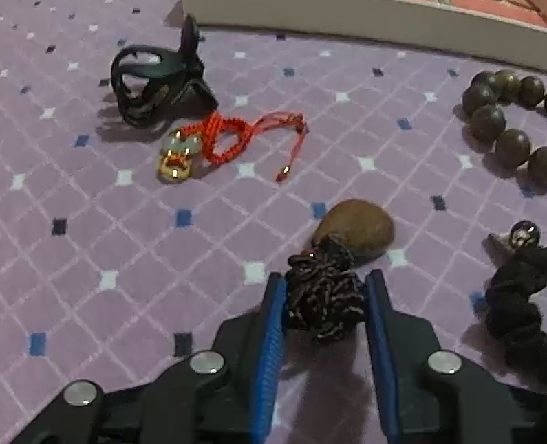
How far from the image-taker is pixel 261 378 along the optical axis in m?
0.077

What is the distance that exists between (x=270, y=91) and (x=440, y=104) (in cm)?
9.6

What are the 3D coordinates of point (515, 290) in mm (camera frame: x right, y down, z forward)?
(85, 27, 133)

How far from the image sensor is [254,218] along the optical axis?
0.165 metres

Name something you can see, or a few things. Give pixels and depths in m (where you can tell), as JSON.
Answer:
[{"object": "white tray", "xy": [391, 17], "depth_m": 0.248}, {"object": "brown stone pendant", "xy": [357, 228], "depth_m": 0.151}, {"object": "red cord charm", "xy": [219, 148]}, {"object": "wooden bead bracelet", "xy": [536, 127]}]

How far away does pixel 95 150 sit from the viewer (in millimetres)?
185

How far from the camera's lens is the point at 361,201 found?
0.162m

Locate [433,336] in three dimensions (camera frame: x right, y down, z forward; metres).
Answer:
(0.035, 0.026, 0.087)

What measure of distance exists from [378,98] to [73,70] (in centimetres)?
18.5

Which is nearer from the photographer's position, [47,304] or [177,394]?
[177,394]

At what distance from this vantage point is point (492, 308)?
13.0 cm

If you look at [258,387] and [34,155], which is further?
[34,155]

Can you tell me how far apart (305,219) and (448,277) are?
0.060 m

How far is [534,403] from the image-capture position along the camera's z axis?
0.064 meters

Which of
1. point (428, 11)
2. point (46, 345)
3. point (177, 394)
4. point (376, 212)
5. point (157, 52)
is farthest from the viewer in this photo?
point (428, 11)

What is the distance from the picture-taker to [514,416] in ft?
0.200

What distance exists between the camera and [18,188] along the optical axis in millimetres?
169

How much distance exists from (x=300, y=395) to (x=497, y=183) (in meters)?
0.138
